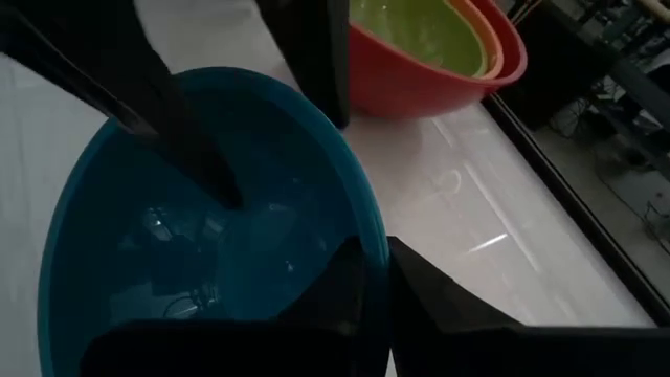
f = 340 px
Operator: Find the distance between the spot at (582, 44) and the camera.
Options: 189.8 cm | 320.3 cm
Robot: 189.8 cm
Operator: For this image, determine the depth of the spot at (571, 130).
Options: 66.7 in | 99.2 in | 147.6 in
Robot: 99.2 in
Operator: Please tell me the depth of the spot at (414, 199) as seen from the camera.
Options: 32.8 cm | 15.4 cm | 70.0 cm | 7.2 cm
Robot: 32.8 cm
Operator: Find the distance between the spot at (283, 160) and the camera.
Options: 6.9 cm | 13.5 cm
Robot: 13.5 cm
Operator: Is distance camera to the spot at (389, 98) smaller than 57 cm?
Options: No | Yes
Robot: Yes
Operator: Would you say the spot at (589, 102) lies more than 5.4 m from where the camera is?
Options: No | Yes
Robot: No
